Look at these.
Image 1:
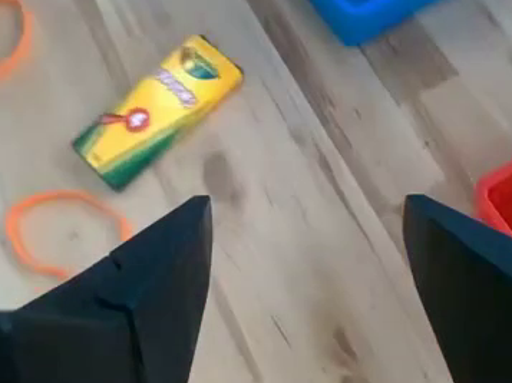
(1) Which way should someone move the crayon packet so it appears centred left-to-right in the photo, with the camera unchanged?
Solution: right
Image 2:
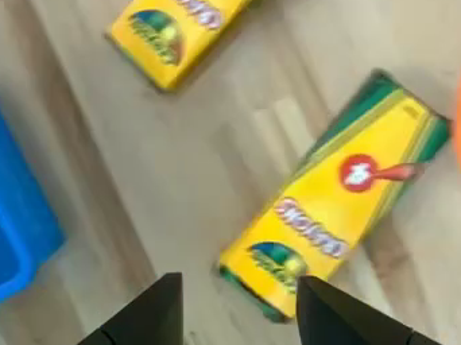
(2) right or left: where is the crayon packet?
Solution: right
